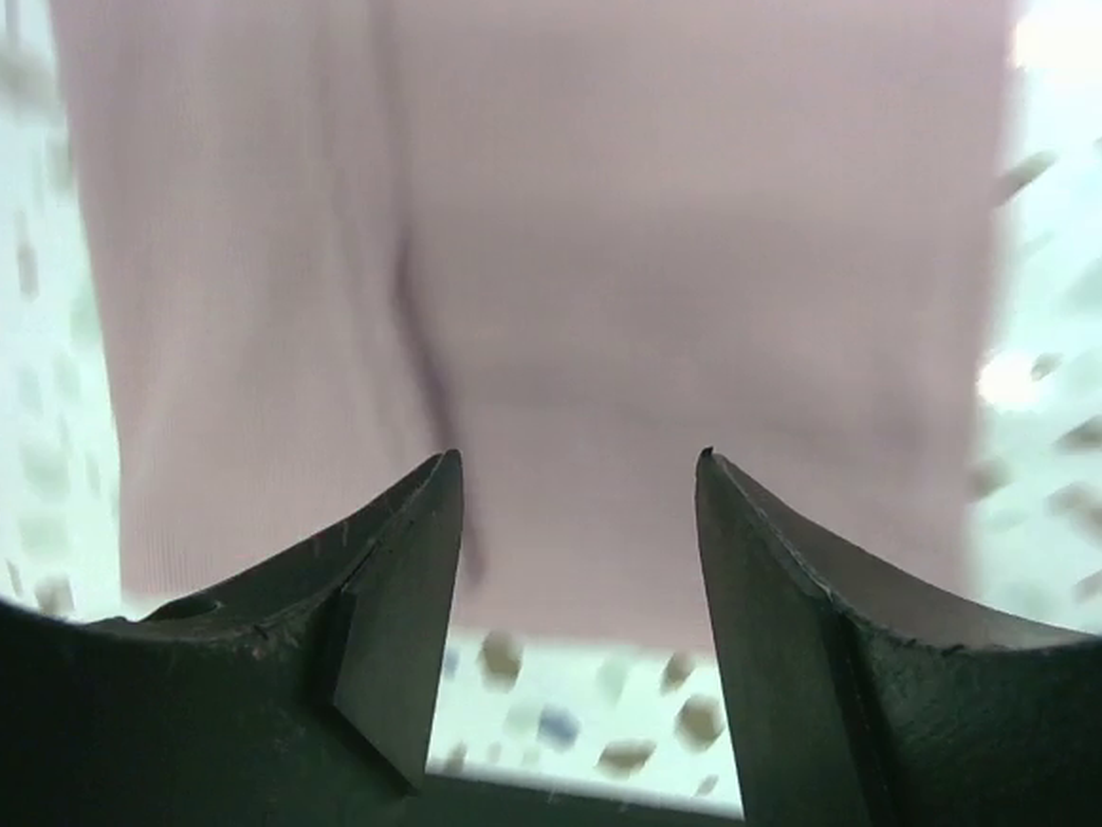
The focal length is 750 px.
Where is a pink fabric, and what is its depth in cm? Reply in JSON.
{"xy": [679, 154], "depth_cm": 20.0}
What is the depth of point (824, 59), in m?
0.187
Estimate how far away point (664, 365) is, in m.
0.217
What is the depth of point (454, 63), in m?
0.202
